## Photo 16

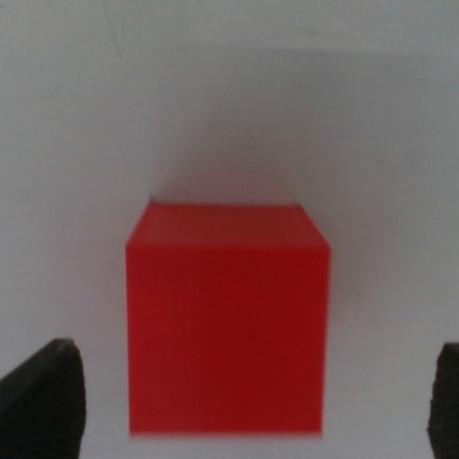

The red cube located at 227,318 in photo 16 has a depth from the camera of 14.6 cm.
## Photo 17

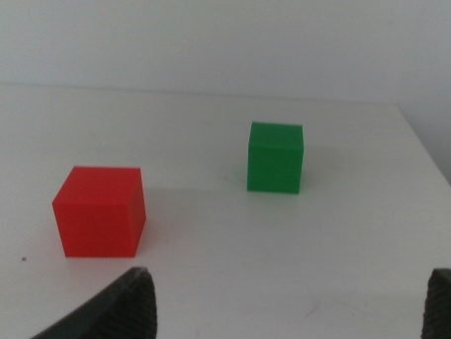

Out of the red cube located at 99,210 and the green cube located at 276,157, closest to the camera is the red cube.
